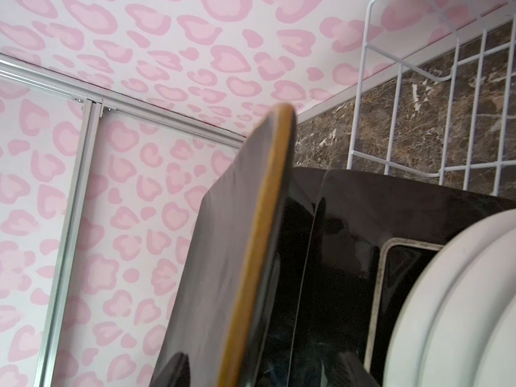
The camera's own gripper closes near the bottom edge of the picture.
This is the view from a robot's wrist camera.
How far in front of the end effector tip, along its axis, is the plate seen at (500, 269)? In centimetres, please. roughly 5.2 cm
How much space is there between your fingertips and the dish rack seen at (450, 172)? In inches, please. roughly 12.9 in
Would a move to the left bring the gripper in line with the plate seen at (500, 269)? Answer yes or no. no
